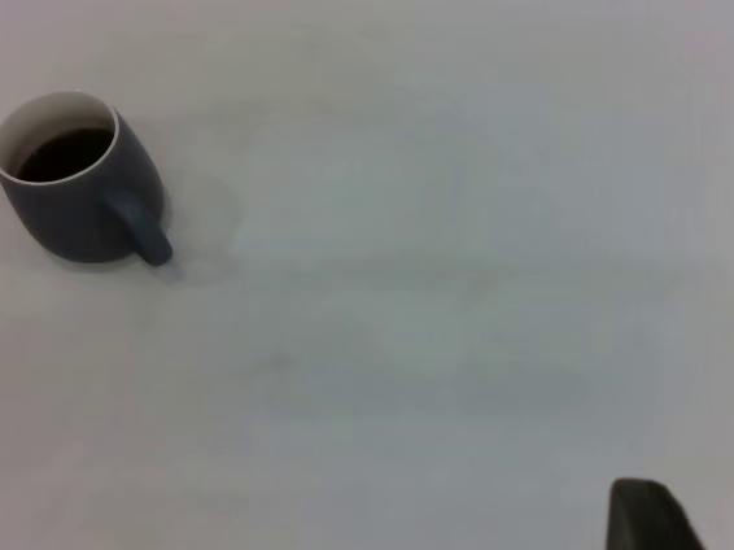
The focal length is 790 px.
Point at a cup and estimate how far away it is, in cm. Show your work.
Pixel: (78, 193)
Edge pixels: (25, 225), (146, 151)
Span in the image = √((146 − 25)² + (225 − 151)²) = 142 px
Physical span ≈ 9.2 cm
Depth = focal length × physical span / span in the image = 790 × 9.2 / 142 = 51.2 cm
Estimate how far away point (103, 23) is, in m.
0.675
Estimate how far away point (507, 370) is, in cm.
51.8
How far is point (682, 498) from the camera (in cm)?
47.7
